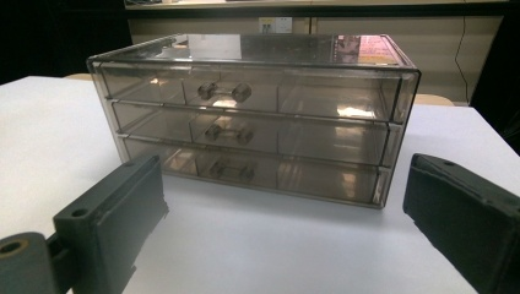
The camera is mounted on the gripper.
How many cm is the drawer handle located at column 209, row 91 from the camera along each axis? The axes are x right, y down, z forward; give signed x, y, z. (-3.4, -3.9, 18.2)
